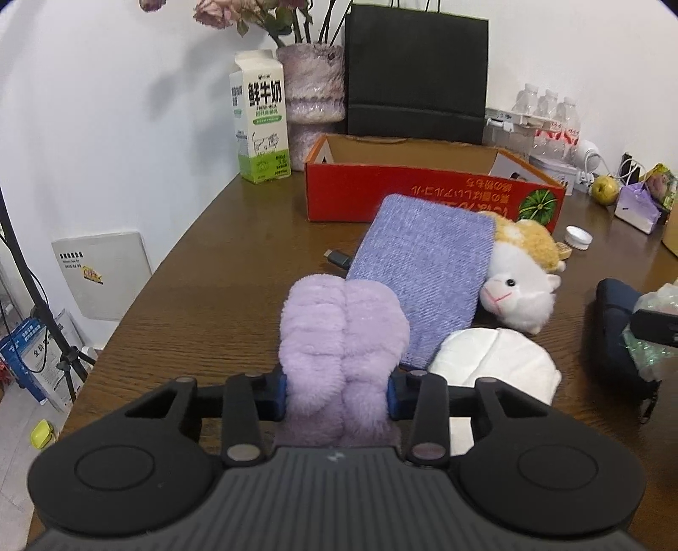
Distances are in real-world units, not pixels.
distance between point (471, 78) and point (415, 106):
123 mm.
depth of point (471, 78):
436 mm.
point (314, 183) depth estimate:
333 mm.
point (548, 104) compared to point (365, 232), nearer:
Point (365, 232).
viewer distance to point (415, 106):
483 mm.
